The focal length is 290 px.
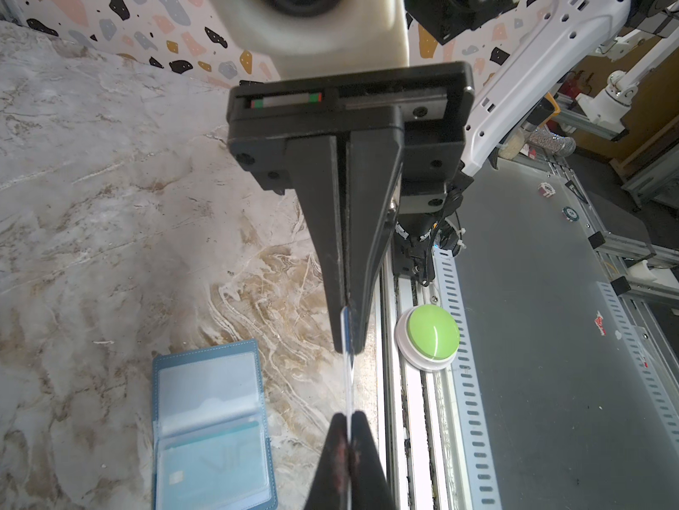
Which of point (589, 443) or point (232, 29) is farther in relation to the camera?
point (589, 443)

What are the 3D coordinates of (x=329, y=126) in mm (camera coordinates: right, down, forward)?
(-4, -47, 115)

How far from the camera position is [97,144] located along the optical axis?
1.432ft

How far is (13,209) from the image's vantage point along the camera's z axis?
1.171 feet

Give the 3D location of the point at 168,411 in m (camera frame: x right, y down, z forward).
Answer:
(-0.168, 0.143, 0.281)

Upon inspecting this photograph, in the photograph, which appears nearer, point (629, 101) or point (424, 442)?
point (424, 442)

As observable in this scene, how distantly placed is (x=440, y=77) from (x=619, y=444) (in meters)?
0.566

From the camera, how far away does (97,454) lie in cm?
26.0

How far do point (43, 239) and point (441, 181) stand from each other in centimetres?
44.5

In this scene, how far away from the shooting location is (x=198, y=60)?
2.041ft

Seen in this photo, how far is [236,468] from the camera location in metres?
0.272

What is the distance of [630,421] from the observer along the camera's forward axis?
0.420 metres

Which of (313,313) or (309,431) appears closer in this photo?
(309,431)

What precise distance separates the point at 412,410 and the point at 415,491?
0.076 metres

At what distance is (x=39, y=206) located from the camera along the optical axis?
366 mm

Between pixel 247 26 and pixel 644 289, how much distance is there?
2.745 feet

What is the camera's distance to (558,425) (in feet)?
1.268
